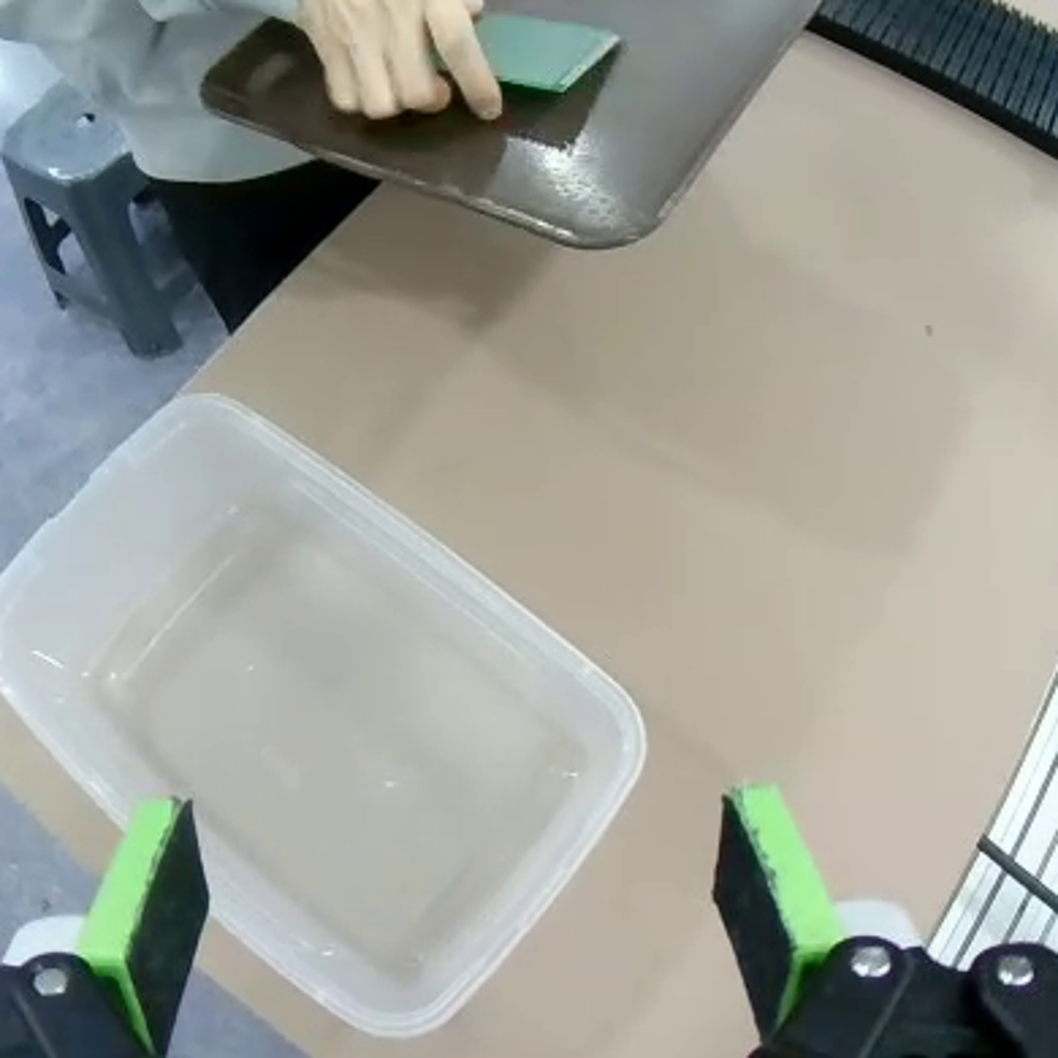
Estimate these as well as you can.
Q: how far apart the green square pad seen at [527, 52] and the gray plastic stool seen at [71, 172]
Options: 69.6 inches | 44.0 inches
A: 44.0 inches
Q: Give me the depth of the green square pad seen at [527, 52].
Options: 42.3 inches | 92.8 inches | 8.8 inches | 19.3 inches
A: 19.3 inches
